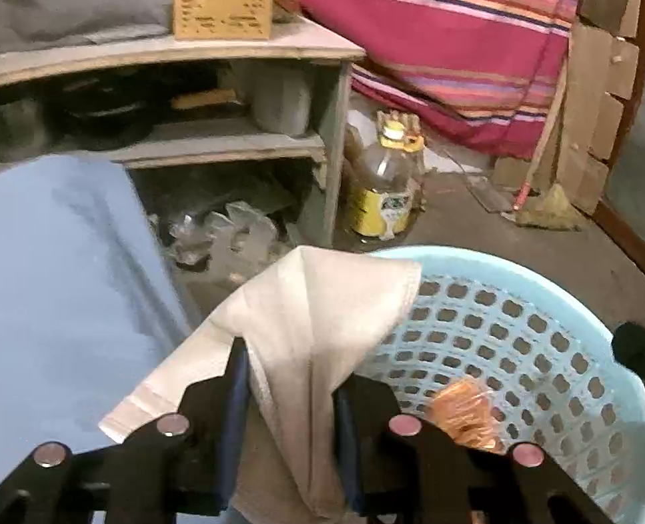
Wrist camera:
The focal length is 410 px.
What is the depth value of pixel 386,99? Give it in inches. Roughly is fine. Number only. 43
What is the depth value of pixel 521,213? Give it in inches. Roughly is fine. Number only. 51
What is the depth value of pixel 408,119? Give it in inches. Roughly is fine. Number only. 44
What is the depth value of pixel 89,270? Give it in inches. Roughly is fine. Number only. 10
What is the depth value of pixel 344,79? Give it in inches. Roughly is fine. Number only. 24
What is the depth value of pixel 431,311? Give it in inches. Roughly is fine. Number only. 12
